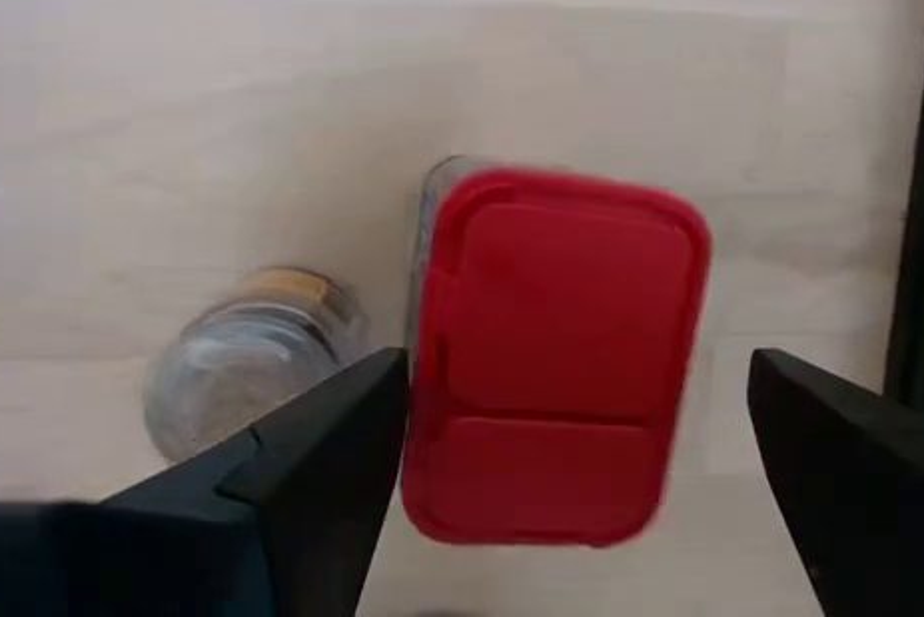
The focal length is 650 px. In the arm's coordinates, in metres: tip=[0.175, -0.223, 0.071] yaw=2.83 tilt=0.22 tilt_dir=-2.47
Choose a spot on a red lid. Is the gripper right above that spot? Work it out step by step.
Red lid: pixel (569, 254)
Spot straight below the gripper: (583, 372)
Gap right in the picture ≈ -0.004 m
Gap up in the picture ≈ 0.021 m
Picture right, in the arm's axes = (cos(yaw), sin(yaw)) = (cos(2.83), sin(2.83)) = (-0.952, 0.307)
Picture up, in the arm's axes = (-sin(yaw), cos(yaw)) = (-0.307, -0.952)
Move = gap right · picture right + gap up · picture up = -0.004 · (-0.952, 0.307) + 0.021 · (-0.307, -0.952) = (-0.003, -0.021) m
New position = tip + move = (0.175, -0.223) + (-0.003, -0.021) = (0.172, -0.244) m
Length of the move = √((-0.003)² + (-0.021)²) = 0.021 m
Lined up (within 0.02 m)? 0.021 ≥ 0.02, so no
